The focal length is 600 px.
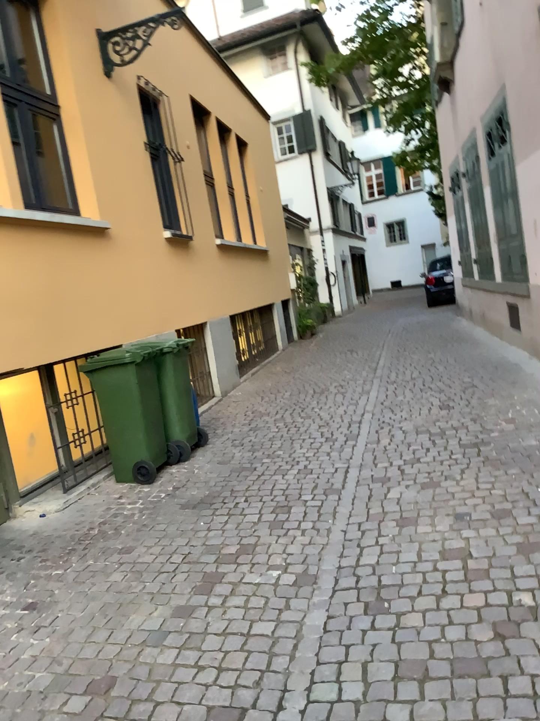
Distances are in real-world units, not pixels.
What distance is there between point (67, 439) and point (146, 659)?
2.45 m

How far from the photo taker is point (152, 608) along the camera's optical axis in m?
2.74

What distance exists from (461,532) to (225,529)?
1.34m

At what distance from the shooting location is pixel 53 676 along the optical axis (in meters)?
2.33

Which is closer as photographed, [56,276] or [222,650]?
[222,650]

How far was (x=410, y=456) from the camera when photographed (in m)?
4.33

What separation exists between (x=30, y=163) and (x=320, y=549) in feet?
11.1

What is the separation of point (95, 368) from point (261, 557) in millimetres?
2194

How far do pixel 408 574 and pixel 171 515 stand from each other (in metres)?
1.68

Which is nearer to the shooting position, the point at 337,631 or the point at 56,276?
the point at 337,631

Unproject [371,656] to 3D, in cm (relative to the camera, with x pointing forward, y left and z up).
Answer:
(220, -38, -111)

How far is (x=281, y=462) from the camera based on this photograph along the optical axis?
15.3 feet

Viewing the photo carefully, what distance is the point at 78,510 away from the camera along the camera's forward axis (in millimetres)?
4113

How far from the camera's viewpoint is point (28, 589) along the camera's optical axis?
10.0 ft

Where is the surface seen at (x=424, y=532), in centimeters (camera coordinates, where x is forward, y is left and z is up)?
(310, -80, -93)

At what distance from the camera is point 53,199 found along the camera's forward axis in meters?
4.64

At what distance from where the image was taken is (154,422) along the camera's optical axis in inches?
185

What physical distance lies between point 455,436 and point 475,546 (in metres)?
1.81

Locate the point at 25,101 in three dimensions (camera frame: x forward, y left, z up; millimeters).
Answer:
(4387, 1779, 1833)

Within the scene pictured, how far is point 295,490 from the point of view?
159 inches
